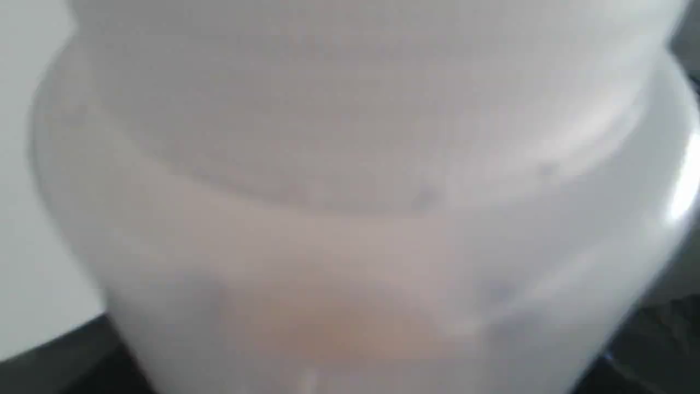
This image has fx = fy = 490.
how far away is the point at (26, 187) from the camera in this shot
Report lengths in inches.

roughly 11.1 inches

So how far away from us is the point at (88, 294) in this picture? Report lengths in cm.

roughly 27.6 centimetres

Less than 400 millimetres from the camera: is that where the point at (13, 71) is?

yep

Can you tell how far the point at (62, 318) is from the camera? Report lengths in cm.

roughly 26.3 centimetres

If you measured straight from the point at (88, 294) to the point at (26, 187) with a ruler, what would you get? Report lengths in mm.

roughly 72 millimetres

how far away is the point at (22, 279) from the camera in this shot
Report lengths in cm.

roughly 26.1 centimetres

